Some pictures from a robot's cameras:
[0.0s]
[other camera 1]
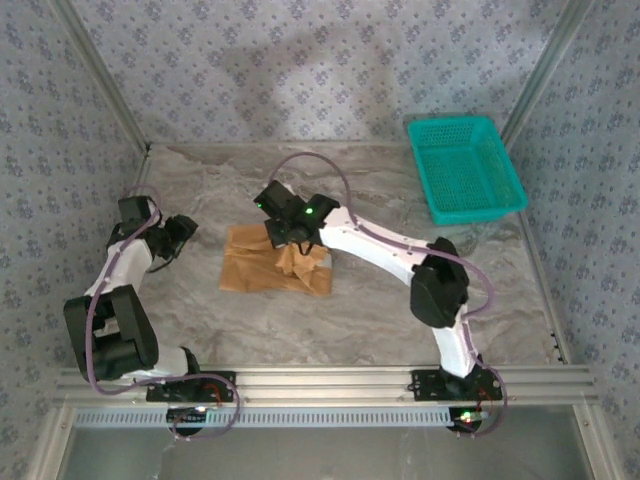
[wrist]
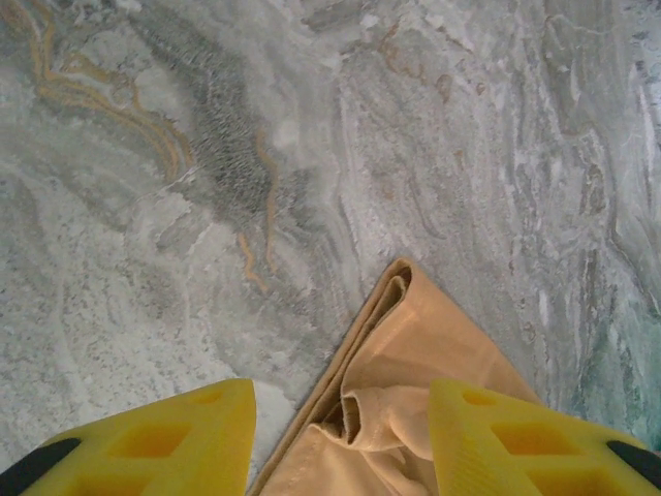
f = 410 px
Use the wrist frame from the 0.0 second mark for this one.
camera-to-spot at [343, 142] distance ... 19.7 centimetres
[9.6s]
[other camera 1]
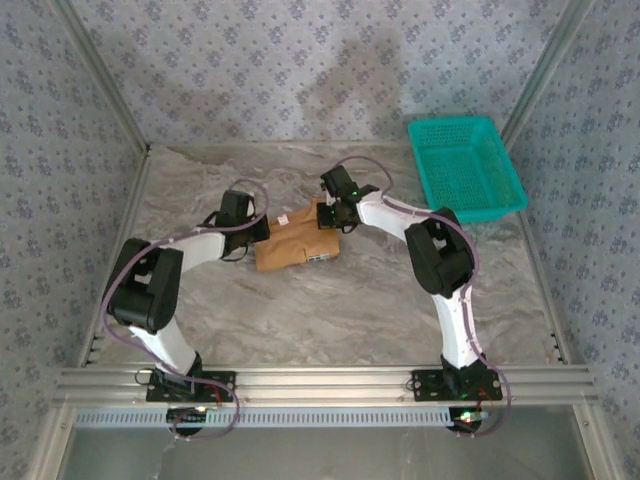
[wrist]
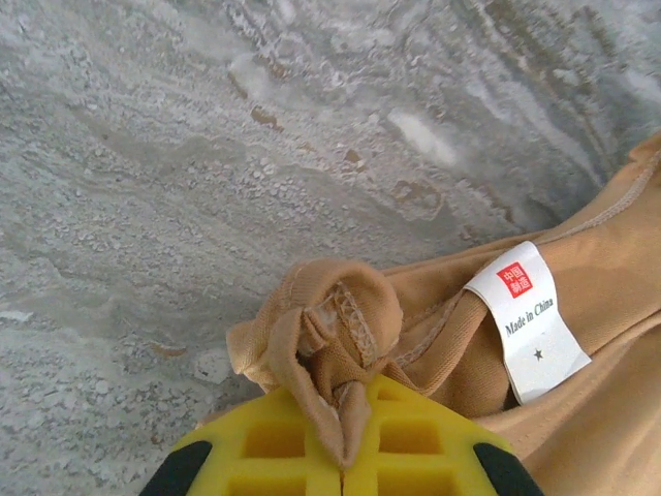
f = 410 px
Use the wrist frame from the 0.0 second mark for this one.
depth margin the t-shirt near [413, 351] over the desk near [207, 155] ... 7.0 centimetres
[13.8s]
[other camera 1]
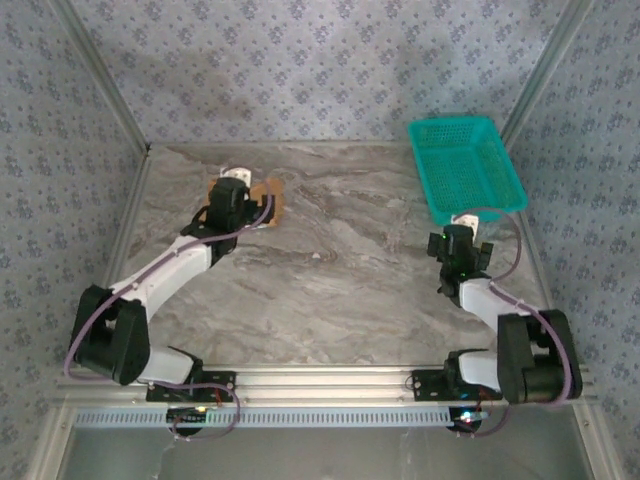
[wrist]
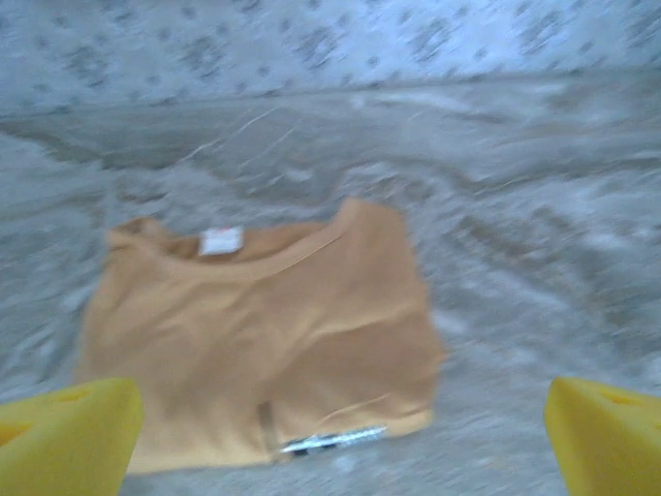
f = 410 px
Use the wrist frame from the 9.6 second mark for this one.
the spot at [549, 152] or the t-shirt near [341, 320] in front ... The t-shirt near [341, 320]
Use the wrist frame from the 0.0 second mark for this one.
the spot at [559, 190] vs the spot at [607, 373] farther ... The spot at [607, 373]
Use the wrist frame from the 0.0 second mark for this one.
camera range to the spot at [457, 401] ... 7.7 centimetres
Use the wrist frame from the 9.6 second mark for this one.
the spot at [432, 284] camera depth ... 11.7 centimetres
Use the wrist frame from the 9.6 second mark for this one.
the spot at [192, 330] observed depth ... 12.0 centimetres
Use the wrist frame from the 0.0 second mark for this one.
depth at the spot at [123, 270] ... 14.8 centimetres
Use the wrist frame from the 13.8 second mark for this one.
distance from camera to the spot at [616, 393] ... 8.1 centimetres
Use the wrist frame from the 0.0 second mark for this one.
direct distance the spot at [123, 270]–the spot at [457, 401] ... 12.5 centimetres
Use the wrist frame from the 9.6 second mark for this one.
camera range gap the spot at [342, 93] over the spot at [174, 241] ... 2.9 centimetres
